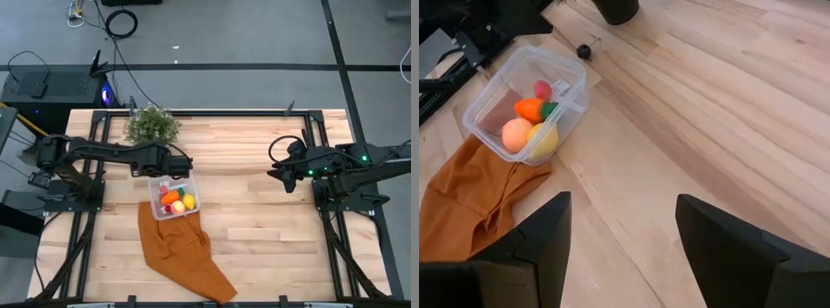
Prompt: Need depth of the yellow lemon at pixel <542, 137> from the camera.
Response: 37.2 cm

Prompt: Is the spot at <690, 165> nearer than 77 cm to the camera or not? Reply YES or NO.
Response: YES

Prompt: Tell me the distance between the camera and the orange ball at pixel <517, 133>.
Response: 41.0 cm

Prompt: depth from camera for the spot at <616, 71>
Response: 46.4 cm

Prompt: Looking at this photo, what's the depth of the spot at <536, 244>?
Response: 6.4 cm

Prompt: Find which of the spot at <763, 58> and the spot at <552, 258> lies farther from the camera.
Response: the spot at <763, 58>

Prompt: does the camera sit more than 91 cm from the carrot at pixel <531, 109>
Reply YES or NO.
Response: NO

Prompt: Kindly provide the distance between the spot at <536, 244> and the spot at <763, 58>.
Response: 39.8 cm

